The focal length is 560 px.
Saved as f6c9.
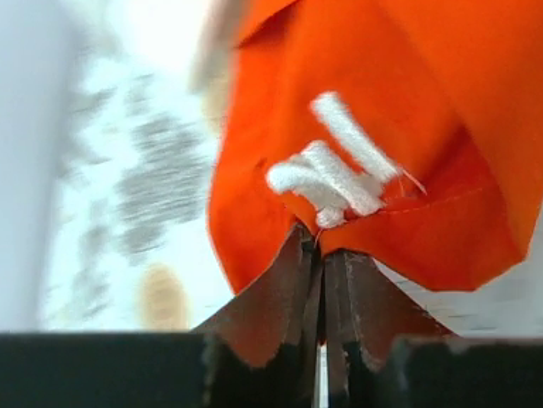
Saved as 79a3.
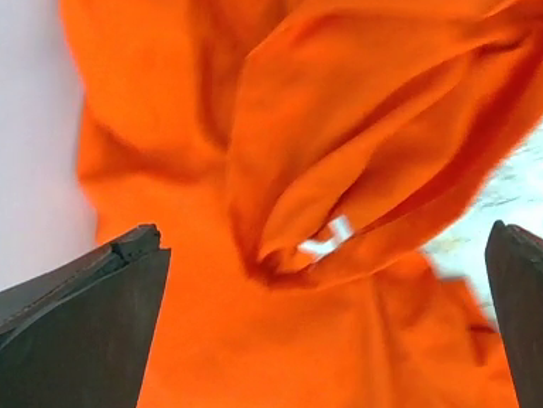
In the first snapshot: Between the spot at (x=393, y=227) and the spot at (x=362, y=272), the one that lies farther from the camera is the spot at (x=393, y=227).
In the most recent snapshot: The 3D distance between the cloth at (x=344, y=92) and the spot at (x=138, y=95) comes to 12.8 centimeters.
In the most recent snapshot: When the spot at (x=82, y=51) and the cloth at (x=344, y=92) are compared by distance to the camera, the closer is the cloth at (x=344, y=92).
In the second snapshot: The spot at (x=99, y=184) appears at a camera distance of 35.5 centimeters.
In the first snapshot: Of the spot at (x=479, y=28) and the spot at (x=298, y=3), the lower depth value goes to the spot at (x=479, y=28).
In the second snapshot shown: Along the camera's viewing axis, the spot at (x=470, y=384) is 29.5 centimeters out.
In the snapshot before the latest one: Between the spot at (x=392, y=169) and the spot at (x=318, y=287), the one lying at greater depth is the spot at (x=392, y=169).
